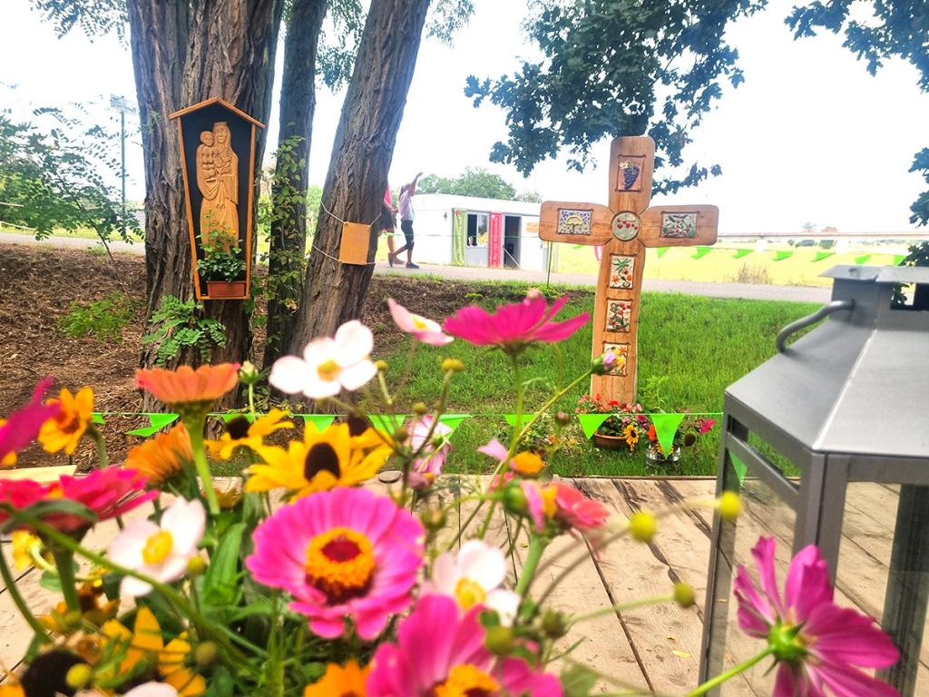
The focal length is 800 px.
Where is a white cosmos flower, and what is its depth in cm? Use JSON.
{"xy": [327, 364], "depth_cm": 42.3}
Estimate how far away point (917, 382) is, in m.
0.52
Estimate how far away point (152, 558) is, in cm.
38.3
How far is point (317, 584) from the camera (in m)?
0.38
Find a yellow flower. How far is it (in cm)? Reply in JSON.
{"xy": [317, 463], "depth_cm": 41.2}
